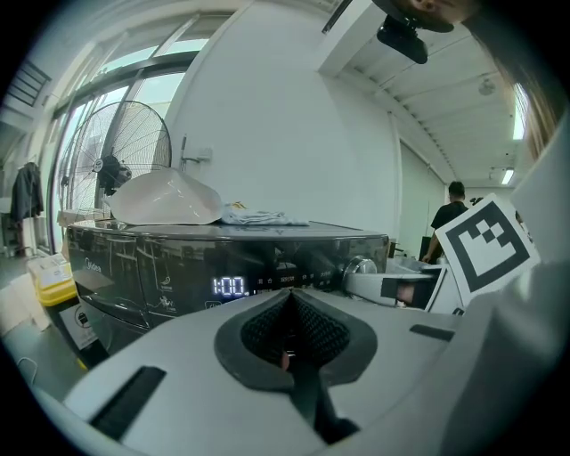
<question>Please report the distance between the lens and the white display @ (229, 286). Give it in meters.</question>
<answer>roughly 0.125 meters</answer>
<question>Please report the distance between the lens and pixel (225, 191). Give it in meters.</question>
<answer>roughly 0.782 meters</answer>
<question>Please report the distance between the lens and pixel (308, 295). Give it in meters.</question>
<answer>roughly 0.093 meters</answer>
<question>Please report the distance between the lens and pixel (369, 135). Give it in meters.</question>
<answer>roughly 1.149 meters</answer>
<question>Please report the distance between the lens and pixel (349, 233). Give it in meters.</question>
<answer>roughly 0.197 meters</answer>
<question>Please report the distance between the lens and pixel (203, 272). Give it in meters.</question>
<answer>roughly 0.117 meters</answer>
